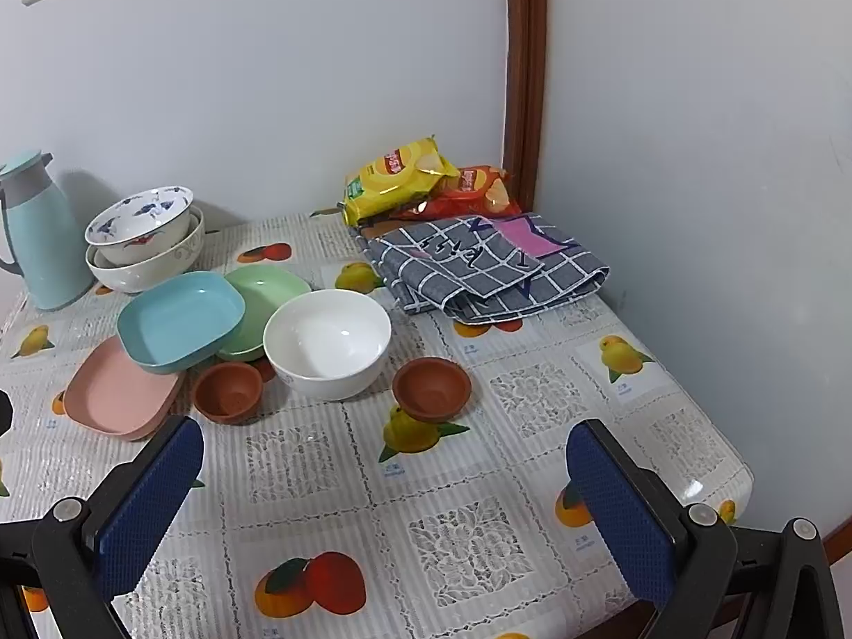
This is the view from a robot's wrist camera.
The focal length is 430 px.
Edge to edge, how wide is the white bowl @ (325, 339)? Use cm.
About 11.8 cm, judging by the image.
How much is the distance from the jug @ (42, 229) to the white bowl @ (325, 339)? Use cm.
Roughly 46.1 cm in a straight line.
